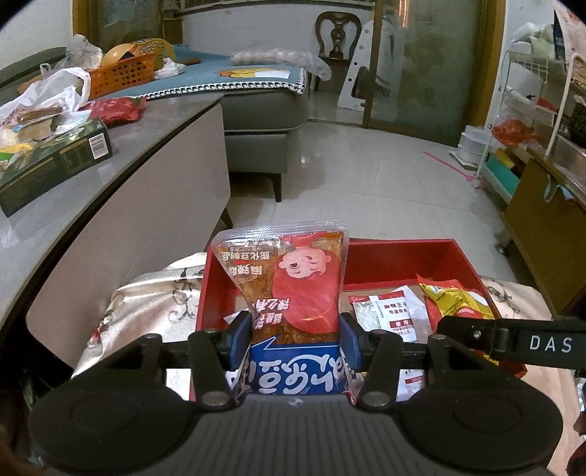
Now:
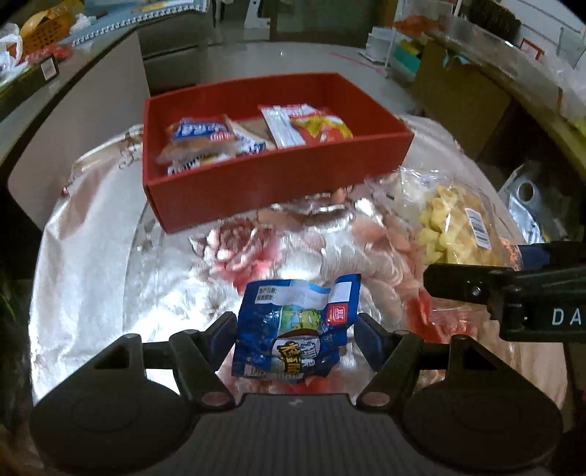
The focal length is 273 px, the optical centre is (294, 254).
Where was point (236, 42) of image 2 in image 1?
[329, 122]
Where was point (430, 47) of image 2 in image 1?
[531, 167]
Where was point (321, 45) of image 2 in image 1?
[413, 139]
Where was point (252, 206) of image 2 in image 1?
hidden
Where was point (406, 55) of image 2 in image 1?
[500, 166]
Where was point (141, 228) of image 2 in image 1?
hidden
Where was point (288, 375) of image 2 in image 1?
out of view
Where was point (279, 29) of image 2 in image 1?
[373, 114]
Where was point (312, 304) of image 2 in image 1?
out of view
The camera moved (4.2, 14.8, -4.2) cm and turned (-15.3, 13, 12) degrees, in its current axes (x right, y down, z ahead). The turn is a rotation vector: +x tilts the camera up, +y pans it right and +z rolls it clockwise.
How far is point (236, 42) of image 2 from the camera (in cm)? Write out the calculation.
Same point in image 1: (329, 122)
Lens distortion: too large to triangulate
Depth by eye ≈ 133.6 cm
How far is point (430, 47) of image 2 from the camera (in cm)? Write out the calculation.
Same point in image 1: (531, 167)
Lens distortion: too large to triangulate
Depth by eye ≈ 62.0 cm
